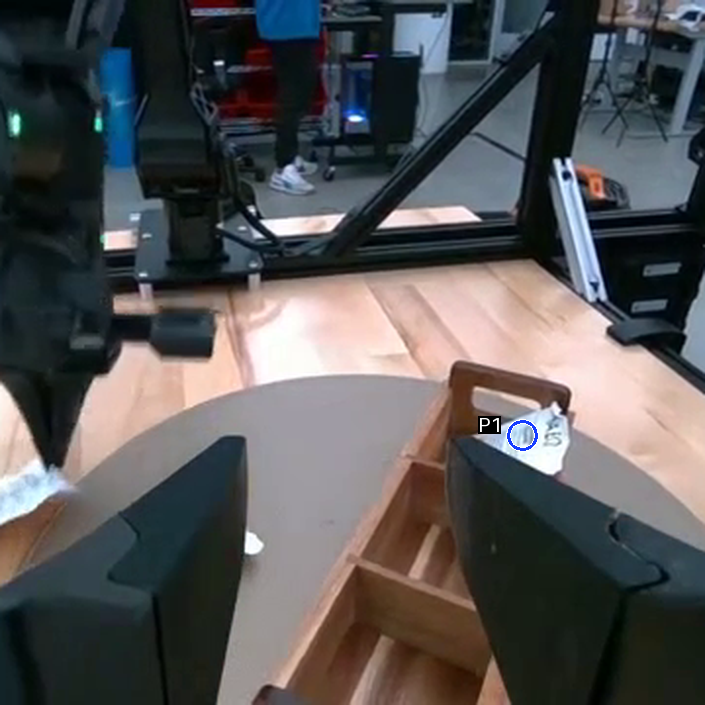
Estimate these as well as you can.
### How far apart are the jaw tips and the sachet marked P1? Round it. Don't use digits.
Nine inches.

